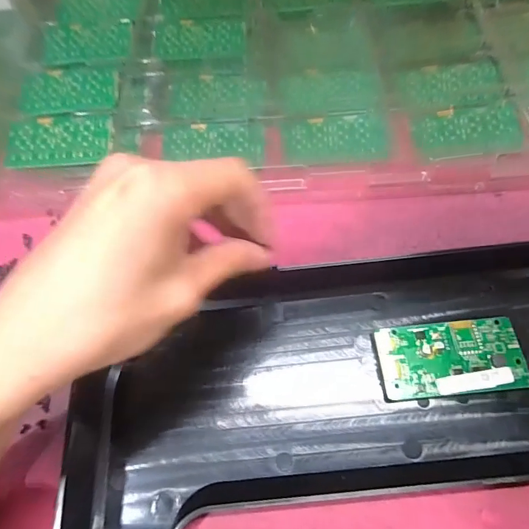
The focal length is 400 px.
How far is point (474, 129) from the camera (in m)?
0.353
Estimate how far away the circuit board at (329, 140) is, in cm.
35.9
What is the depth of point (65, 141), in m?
0.351
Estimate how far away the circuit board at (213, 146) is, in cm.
36.2
